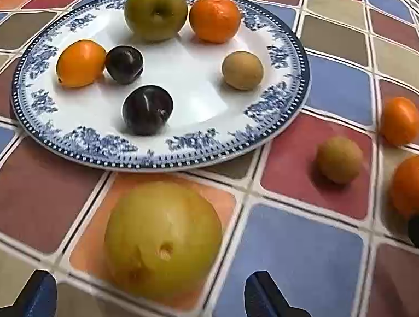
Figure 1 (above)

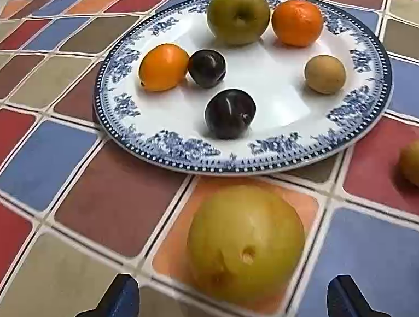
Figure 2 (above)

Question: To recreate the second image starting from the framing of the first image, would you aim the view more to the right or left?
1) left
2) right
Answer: 1

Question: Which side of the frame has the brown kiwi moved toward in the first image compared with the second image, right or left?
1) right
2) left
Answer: 2

